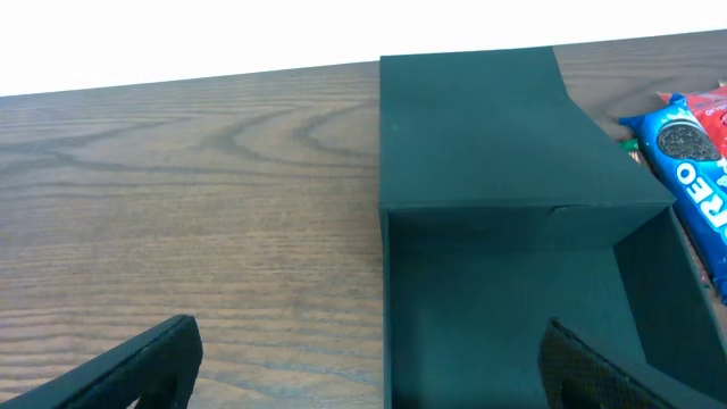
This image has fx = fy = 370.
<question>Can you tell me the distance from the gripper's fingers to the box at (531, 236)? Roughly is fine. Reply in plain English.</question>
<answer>24 centimeters.</answer>
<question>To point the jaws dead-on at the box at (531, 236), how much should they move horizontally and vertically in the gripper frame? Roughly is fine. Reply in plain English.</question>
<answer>It's 13 centimeters to the right and 8 centimeters down.</answer>
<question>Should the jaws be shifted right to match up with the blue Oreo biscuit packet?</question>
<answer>Yes</answer>
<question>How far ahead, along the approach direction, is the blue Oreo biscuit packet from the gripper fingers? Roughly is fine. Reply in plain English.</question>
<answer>About 22 centimeters along the axis.</answer>
